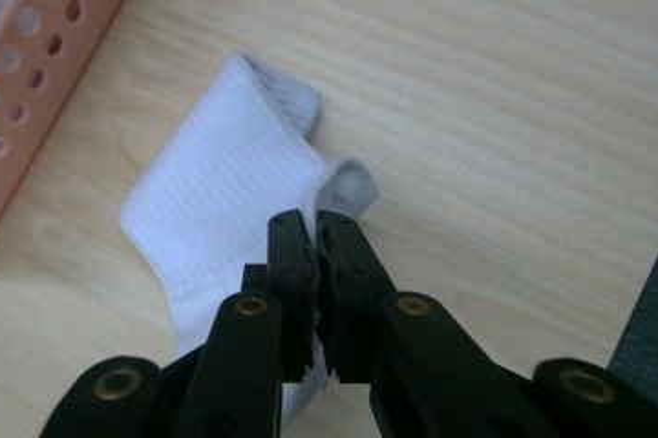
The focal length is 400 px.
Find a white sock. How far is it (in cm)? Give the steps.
Pixel: (212, 207)
Edges: (147, 256), (315, 118)
Span in pixels = sqrt((315 - 147)^2 + (256 - 118)^2) = 217 px
Real span ≈ 8.5 cm
Depth = focal length * real span / span in pixels = 400 * 8.5 / 217 = 15.7 cm
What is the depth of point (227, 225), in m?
0.14
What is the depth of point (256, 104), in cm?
14.1
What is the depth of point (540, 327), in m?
0.15
